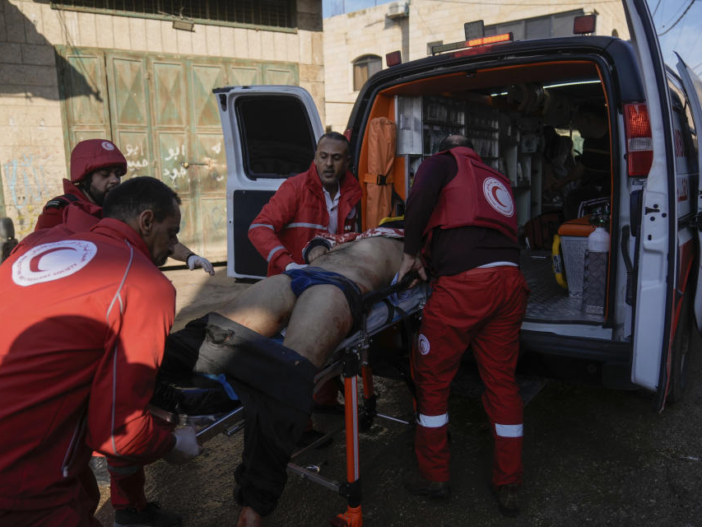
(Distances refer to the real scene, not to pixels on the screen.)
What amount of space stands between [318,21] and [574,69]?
6.65 m

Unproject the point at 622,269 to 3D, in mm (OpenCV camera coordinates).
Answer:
(1370, 31, 2671)

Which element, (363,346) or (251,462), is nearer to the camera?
(251,462)

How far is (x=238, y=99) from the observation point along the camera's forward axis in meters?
4.05

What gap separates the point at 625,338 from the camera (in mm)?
2634

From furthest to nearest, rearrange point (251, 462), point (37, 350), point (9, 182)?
point (9, 182) → point (251, 462) → point (37, 350)

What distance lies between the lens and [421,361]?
2583mm

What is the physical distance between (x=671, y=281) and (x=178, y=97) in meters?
7.38

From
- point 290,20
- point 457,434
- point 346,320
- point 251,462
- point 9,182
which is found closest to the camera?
point 251,462

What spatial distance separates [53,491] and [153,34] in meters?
7.78

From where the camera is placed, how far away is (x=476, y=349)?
2609 mm

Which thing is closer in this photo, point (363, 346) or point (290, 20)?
point (363, 346)

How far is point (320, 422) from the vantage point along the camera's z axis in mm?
3451

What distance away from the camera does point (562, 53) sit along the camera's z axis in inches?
111

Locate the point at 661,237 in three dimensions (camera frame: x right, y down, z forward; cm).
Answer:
(137, -11, 234)

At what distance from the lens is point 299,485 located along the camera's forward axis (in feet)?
9.04

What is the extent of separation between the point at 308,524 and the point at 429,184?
166 cm

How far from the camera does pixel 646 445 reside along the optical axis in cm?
301

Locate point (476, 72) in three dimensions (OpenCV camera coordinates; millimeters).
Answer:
(744, -1136, 3160)

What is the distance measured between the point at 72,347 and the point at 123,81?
731 centimetres

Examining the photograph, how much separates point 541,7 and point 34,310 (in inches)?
624

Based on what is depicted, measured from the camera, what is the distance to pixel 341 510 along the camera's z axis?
8.37 feet

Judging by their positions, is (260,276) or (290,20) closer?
(260,276)
